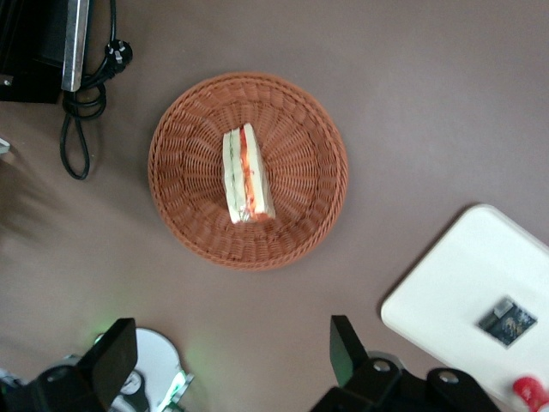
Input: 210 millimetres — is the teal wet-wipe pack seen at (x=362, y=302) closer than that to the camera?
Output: Not in the image.
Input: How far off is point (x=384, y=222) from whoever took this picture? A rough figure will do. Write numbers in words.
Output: Five hundred fifty-five millimetres.
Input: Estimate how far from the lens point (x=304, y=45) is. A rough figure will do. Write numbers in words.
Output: Four hundred ninety-one millimetres.
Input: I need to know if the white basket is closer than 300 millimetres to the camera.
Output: Not in view.
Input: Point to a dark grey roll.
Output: Not in frame.
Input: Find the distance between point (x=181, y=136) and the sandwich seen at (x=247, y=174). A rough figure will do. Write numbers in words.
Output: One hundred thirty-eight millimetres.
